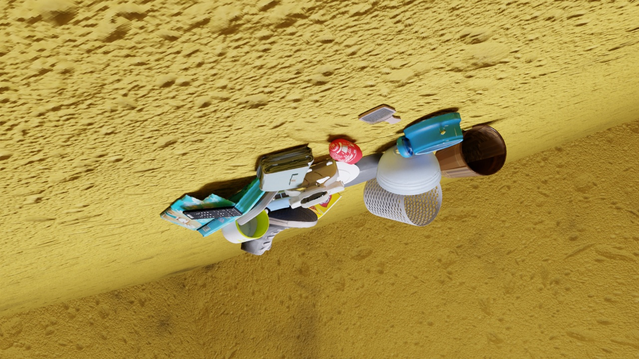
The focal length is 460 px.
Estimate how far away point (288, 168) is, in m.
0.830
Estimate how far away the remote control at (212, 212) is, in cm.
91.0
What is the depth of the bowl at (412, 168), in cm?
105.6
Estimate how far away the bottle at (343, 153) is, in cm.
86.4
